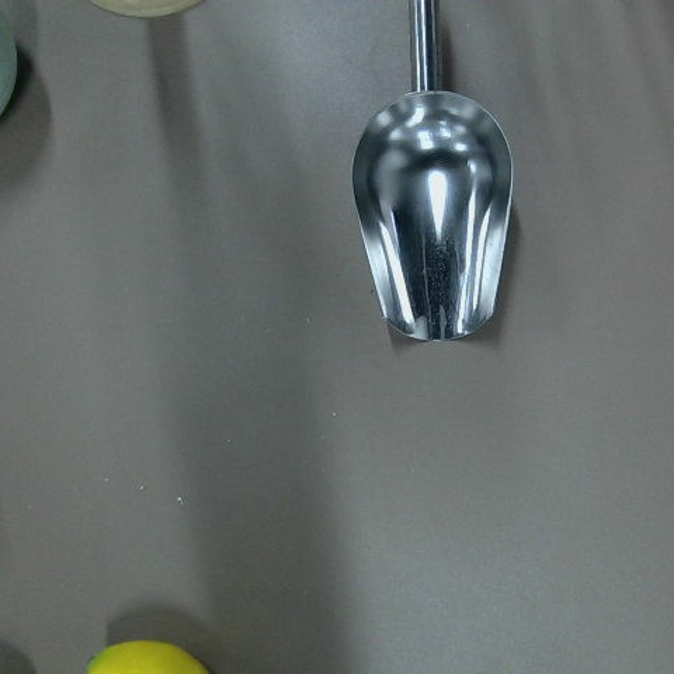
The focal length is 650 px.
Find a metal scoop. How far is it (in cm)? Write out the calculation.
Location: (434, 167)
Edges: (353, 169), (511, 169)
Apparent size = 511 − 353 = 158 px
Real size ≈ 9.5 cm
Distance from the camera = focal length × real size / apparent size = 650 × 9.5 / 158 = 39.1 cm
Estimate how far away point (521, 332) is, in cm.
41.4
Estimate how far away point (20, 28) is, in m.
0.46
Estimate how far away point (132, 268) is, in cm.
43.7
